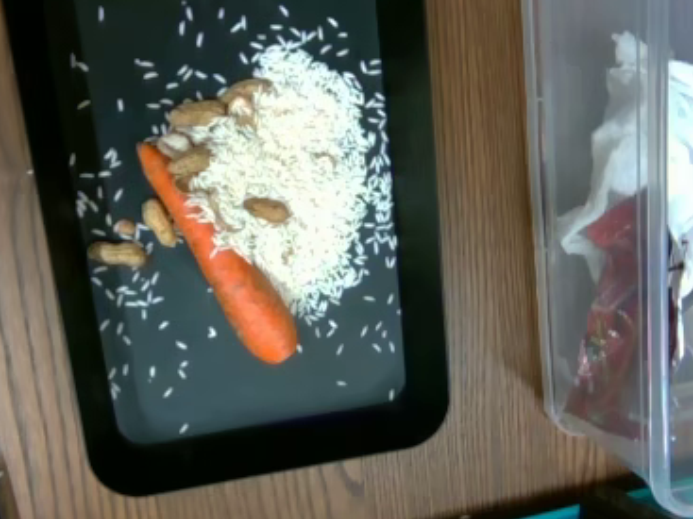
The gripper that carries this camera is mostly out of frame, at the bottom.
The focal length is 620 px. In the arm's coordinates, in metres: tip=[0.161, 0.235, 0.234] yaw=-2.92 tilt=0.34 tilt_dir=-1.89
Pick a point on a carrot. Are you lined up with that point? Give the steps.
Carrot: at (257, 314)
Where the gripper would land: (205, 285)
Error right in the image ≈ 0.025 m
Error up in the image ≈ -0.013 m
Image right, in the arm's axes = (cos(yaw), sin(yaw)) = (cos(-2.92), sin(-2.92)) = (-0.976, -0.220)
Image up, in the arm's axes = (-sin(yaw), cos(yaw)) = (0.220, -0.976)
Move = error right × image right + error up × image up = 0.025 × (-0.976, -0.220) + (-0.013) × (0.220, -0.976) = (-0.027, 0.007) m
Target = tip + move = (0.161, 0.235) + (-0.027, 0.007) = (0.134, 0.242) m
Distance to move = √((-0.027)² + 0.007²) = 0.028 m
Lined up (within 0.02 m)? 0.028 ≥ 0.02, so no
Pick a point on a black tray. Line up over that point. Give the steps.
Black tray: at (253, 418)
Where the gripper would land: (205, 285)
Error right in the image ≈ 0.026 m
Error up in the image ≈ -0.077 m
Image right, in the arm's axes = (cos(yaw), sin(yaw)) = (cos(-2.92), sin(-2.92)) = (-0.976, -0.220)
Image up, in the arm's axes = (-sin(yaw), cos(yaw)) = (0.220, -0.976)
Move = error right × image right + error up × image up = 0.026 × (-0.976, -0.220) + (-0.077) × (0.220, -0.976) = (-0.042, 0.069) m
Target = tip + move = (0.161, 0.235) + (-0.042, 0.069) = (0.119, 0.304) m
Distance to move = √((-0.042)² + 0.069²) = 0.081 m
Lined up before moving (within 0.02 m)? 0.081 ≥ 0.02, so no
